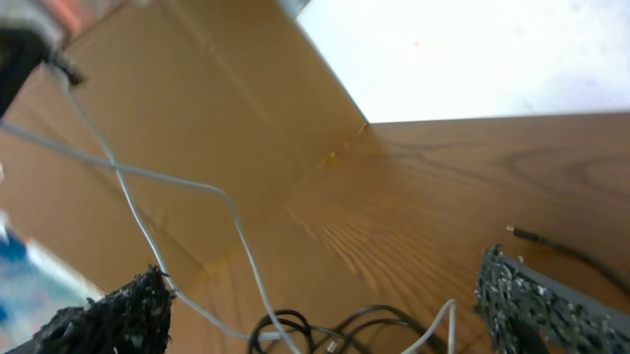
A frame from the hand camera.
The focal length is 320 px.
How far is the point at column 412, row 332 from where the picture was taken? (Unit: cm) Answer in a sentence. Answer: From the viewpoint of this photo, the point at column 412, row 332 is 32.4cm away.
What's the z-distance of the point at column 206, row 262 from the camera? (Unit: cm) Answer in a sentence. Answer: Looking through the camera, the point at column 206, row 262 is about 82.7cm away.
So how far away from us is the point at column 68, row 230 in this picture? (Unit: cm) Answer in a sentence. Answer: The distance between the lens and the point at column 68, row 230 is 71.9cm.
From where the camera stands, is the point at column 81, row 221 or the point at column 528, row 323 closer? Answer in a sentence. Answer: Between the point at column 81, row 221 and the point at column 528, row 323, the one more in the foreground is the point at column 528, row 323.
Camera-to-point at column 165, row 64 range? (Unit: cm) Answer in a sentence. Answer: The range from the camera to the point at column 165, row 64 is 73.4cm.
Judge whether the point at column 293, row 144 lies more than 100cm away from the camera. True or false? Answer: false
